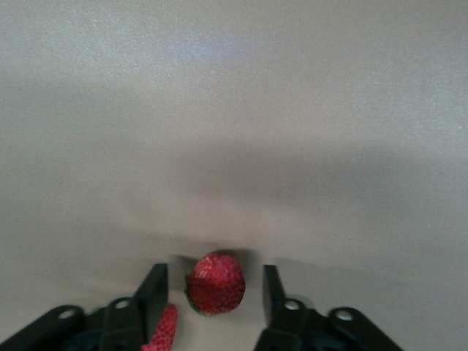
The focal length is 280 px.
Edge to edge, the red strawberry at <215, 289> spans 3 centimeters.
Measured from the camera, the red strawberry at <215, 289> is 15 centimeters away.
